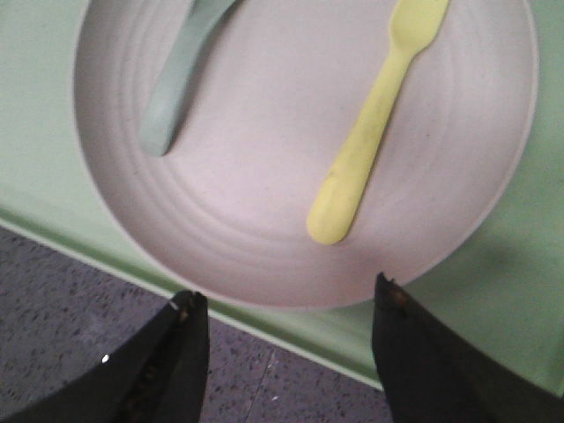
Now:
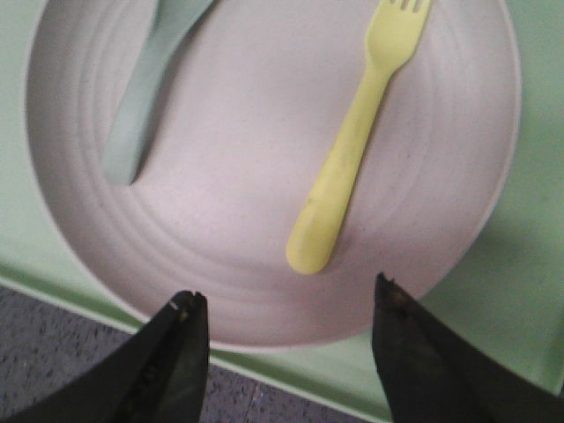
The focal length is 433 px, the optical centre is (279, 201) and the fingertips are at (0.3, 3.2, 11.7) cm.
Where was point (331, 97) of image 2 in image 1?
[355, 77]
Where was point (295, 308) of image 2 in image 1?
[313, 274]
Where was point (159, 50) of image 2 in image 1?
[196, 29]
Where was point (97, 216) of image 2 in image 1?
[132, 182]
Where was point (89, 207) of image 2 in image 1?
[125, 173]
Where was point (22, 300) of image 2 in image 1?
[57, 259]
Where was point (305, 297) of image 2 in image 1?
[323, 265]
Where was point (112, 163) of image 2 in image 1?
[148, 133]
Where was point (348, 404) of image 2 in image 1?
[362, 373]
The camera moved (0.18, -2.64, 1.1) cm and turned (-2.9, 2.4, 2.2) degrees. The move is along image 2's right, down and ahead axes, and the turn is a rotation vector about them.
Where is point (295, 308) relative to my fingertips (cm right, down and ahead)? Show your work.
Same point in image 1: (313, 274)
Lens distortion: small
Corrected for the turn = (313, 274) rotated by (2.9, -2.4, -2.2) degrees = (297, 250)
Disparity in y = 250 - 308 = -58 px
Pixels from centre = 250 - 201 = 49 px
Depth = (focal length × move down - pixels from centre × move ahead) / disparity = (433 × (-2.64) - 49 × 1.1) / (-58) = (-1143.12 - 53.9) / (-58) = -1197.02 / (-58) = 20.6 cm
Right of the camera = (x - centre x) × depth / focal length = (295 - 279) × 20.6 / 433 = 0.8 cm
Down from the camera = (y - centre y) × depth / focal length = (308 - 201) × 20.6 / 433 = 5.1 cm
From the fingertips = (right, down, depth) - fingertips = (0.8, 5.1, 20.6) - (0.3, 3.2, 11.7) = (0.5, 1.9, 8.9) cm
If I closed now, would that point be between the fingertips? no
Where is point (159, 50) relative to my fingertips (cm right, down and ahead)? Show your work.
Same point in image 1: (196, 29)
Lens distortion: small
Corrected for the turn = (196, 29) rotated by (2.9, -2.4, -2.2) degrees = (168, 5)
Disparity in y = 5 - 50 = -45 px
Pixels from centre = 5 - 201 = -196 px
Depth = (focal length × move down - pixels from centre × move ahead) / disparity = (433 × (-2.64) - (-196) × 1.1) / (-45) = (-1143.12 - (-215.6)) / (-45) = -927.52 / (-45) = 20.6 cm
Right of the camera = (x - centre x) × depth / focal length = (159 - 279) × 20.6 / 433 = -5.7 cm
Down from the camera = (y - centre y) × depth / focal length = (50 - 201) × 20.6 / 433 = -7.2 cm
From the fingertips = (right, down, depth) - fingertips = (-5.7, -7.2, 20.6) - (0.3, 3.2, 11.7) = (-6.0, -10.4, 8.9) cm
If I closed now, would that point be between the fingertips? no
